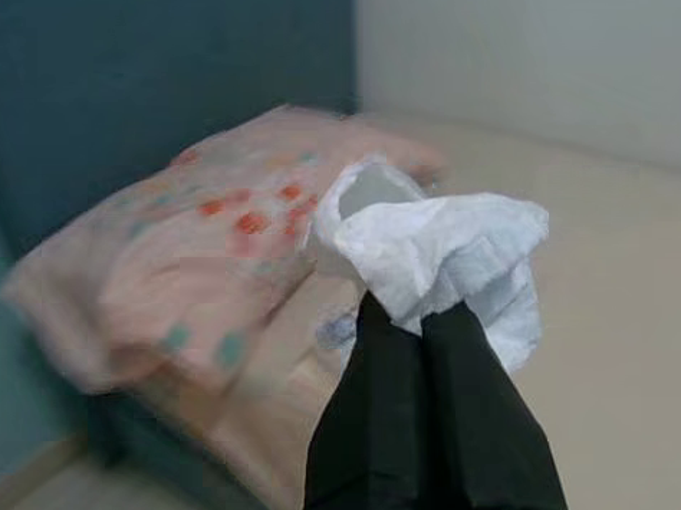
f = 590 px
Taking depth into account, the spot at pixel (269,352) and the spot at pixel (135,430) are 15.1 inches apart.
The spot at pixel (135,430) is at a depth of 38.9 inches.
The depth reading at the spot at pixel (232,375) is 27.6 inches.
